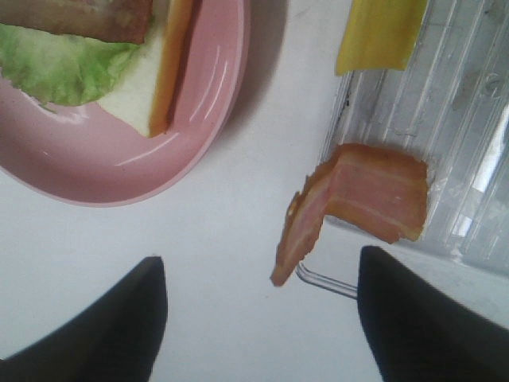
Operator: Find the left/right offset of the plate at x=78, y=155 relative to the tips of the gripper. A rough figure will do.
Robot: 11 centimeters to the left.
Operator: need to line up on the lettuce at x=66, y=69, how much each way
A rough figure will do.
Robot: 10 centimeters to the left / 5 centimeters up.
Operator: How far away along the pointing direction is the plate at x=78, y=155 from the gripper fingertips? A rough figure will do.
Robot: 15 centimeters.
Operator: how far ahead of the gripper tips is the lettuce at x=66, y=69 along its axis
A rough figure will do.
Robot: 12 centimeters.
